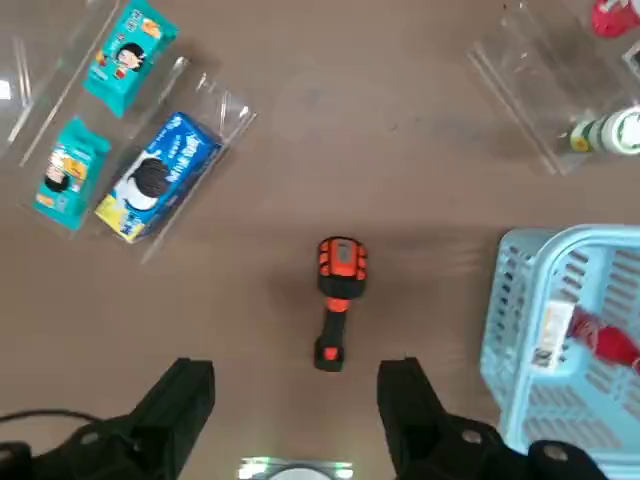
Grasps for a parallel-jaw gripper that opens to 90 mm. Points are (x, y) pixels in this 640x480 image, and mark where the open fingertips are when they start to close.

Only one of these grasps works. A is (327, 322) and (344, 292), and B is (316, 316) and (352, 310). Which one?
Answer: B

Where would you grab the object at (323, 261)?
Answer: [[318, 303], [353, 310]]

